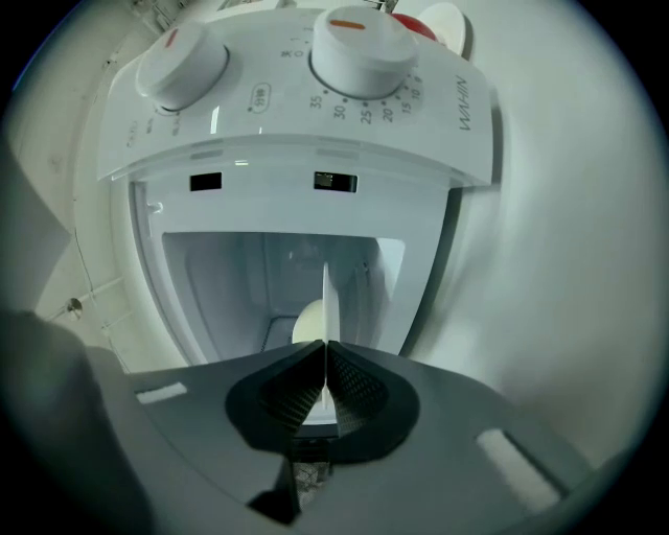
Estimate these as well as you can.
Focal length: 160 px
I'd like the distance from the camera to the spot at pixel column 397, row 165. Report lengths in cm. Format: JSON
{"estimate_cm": 8.2}
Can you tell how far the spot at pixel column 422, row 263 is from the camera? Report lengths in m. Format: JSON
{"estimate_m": 0.114}
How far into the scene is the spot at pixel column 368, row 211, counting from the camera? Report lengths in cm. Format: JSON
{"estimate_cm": 9.4}
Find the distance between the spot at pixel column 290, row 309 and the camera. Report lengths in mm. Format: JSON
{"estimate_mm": 414}
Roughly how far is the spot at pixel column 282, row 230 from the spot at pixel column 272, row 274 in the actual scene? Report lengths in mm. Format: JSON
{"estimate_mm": 303}
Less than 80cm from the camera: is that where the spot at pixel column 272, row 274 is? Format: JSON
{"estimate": true}
